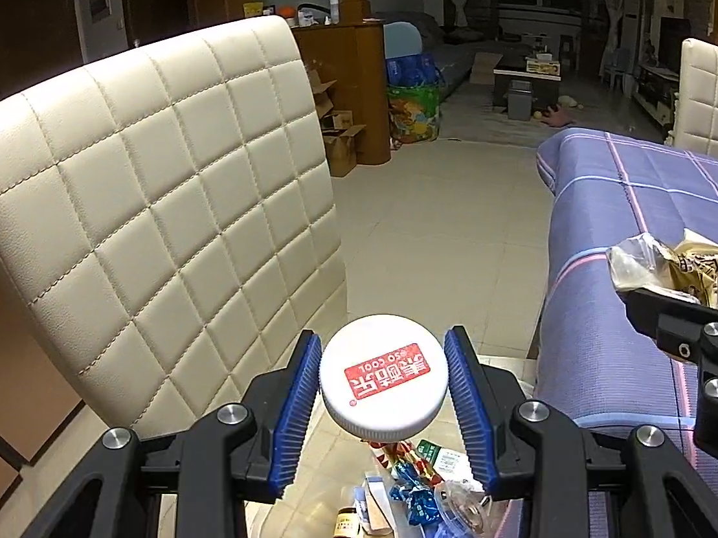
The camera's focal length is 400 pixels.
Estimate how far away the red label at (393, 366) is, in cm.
11.6
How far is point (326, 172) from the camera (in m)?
0.50
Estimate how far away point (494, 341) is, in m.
1.22
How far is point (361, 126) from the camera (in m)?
2.25
